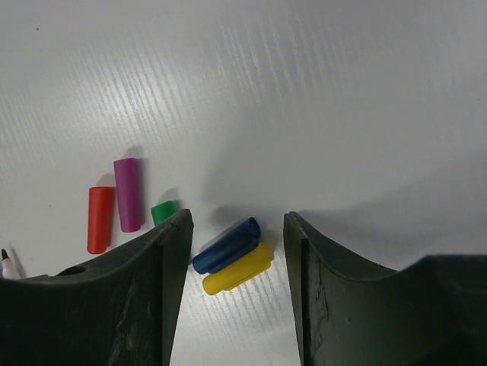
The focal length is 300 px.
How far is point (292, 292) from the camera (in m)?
0.13
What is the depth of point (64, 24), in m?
0.16
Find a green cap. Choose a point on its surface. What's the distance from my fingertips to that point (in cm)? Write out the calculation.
Where the fingertips would meet: pixel (243, 214), depth: about 14.9 cm
Green cap: pixel (162, 210), depth: about 16.1 cm
Ahead = object depth - fingertip depth = 16.1 - 14.9 = 1.2 cm
Right of the fingertips: about -4.4 cm
Down from the fingertips: about -0.1 cm
Straight-line distance = sqrt(ahead^2 + right^2 + down^2) = sqrt(1.2^2 + (-4.4)^2 + (-0.1)^2) = 4.6 cm
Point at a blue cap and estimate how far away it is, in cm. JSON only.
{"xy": [227, 245], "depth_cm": 15.6}
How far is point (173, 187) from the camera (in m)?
0.17
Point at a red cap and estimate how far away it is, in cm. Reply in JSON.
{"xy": [100, 219], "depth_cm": 17.3}
